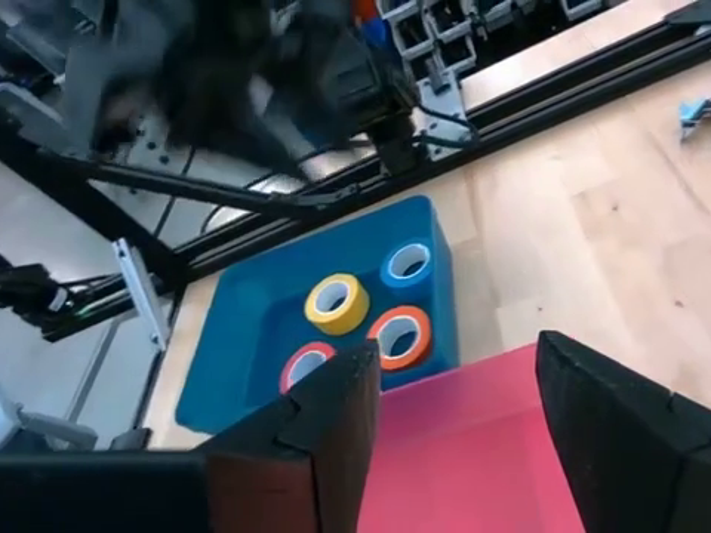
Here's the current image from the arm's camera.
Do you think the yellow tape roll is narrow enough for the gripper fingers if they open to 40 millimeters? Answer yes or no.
No

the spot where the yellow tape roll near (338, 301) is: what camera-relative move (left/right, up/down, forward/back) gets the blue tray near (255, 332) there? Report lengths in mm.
Right: 99 millimeters, up: 38 millimeters, back: 41 millimeters

